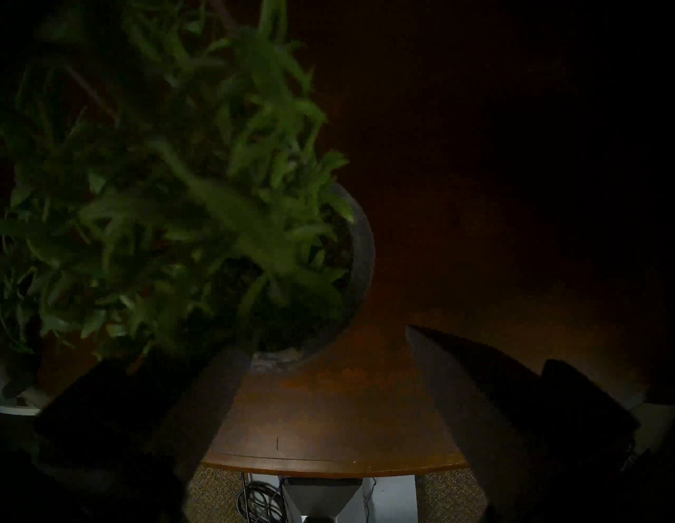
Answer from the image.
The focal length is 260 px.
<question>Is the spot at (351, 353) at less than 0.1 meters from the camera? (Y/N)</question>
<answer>N</answer>
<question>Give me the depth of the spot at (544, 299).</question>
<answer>14.1 centimeters</answer>
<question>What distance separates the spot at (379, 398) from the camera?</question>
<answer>14.7 centimeters</answer>
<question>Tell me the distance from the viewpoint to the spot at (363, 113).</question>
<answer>20.3 centimeters</answer>
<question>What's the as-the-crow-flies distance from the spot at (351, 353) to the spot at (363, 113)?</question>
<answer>18.5 centimeters</answer>
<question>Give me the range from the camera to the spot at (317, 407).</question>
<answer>15.3 centimeters</answer>
